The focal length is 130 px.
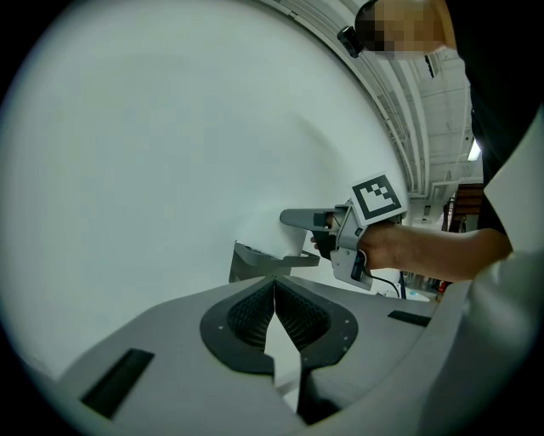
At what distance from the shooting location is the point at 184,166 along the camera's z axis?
20.3cm

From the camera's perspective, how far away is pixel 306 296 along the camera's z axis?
2.94 inches

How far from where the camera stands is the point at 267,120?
0.29m

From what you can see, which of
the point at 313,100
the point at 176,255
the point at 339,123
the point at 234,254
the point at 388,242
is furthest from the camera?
the point at 339,123

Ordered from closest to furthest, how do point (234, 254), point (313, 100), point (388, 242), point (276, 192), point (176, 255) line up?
point (388, 242)
point (176, 255)
point (234, 254)
point (276, 192)
point (313, 100)

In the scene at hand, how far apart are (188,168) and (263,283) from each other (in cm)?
23.7

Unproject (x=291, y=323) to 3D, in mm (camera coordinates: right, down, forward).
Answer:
(14, 81, 81)

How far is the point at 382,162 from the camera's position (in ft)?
2.73

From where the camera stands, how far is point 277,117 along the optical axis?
1.002ft

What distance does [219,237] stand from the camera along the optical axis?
24.6 centimetres

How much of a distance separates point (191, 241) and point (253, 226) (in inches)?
5.13

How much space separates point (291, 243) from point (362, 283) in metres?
0.14

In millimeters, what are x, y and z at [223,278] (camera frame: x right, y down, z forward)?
(-108, 134, 251)

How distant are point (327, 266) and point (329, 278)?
59 mm

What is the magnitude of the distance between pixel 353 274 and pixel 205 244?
10.20 inches

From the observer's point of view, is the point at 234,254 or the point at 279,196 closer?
the point at 234,254

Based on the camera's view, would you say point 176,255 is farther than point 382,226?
Yes

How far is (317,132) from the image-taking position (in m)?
0.39

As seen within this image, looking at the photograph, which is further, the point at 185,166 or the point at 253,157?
the point at 253,157

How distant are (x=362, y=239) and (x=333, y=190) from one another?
0.33m

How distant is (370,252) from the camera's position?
0.514ft

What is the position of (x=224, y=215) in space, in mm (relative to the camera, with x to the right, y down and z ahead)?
(-98, -4, 250)

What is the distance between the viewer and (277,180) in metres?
0.31
